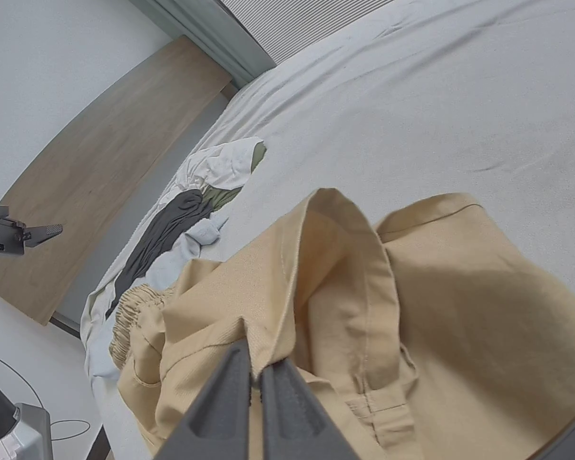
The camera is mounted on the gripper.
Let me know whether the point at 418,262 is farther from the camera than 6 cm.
Yes
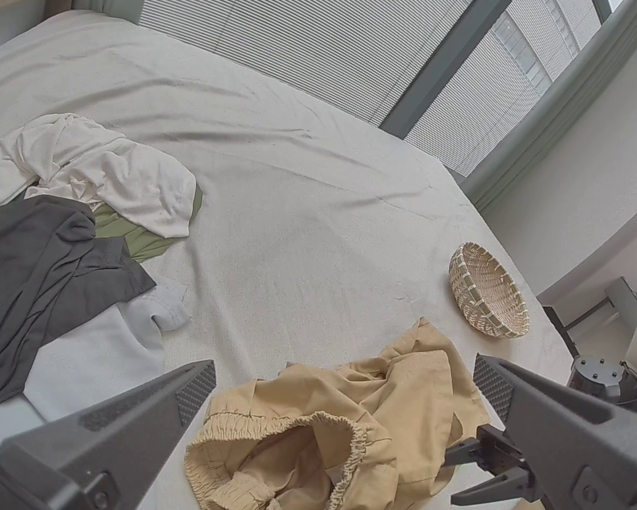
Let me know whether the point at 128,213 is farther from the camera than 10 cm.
Yes
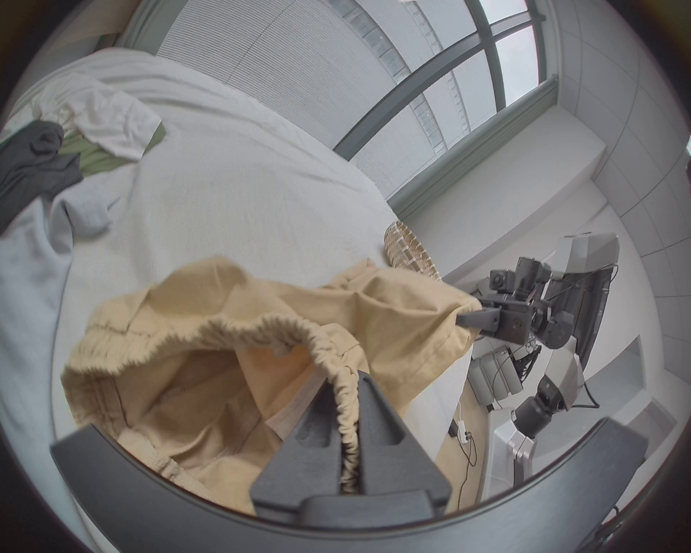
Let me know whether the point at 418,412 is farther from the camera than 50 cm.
No
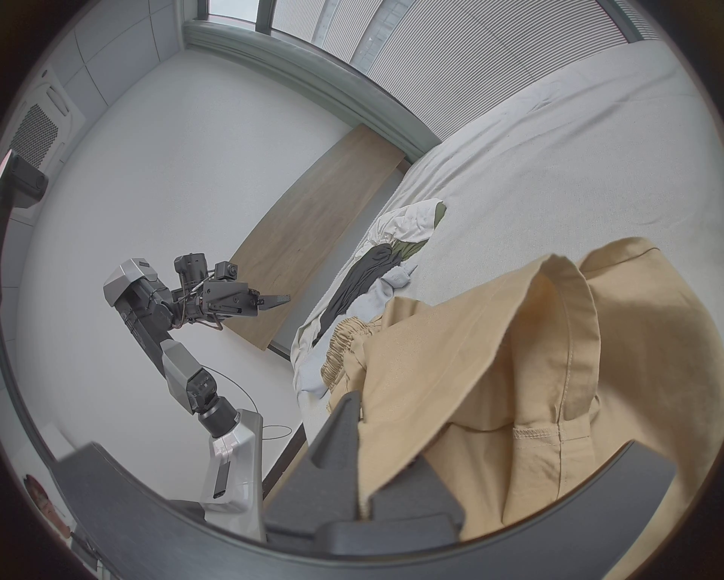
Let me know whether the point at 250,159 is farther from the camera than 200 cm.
No
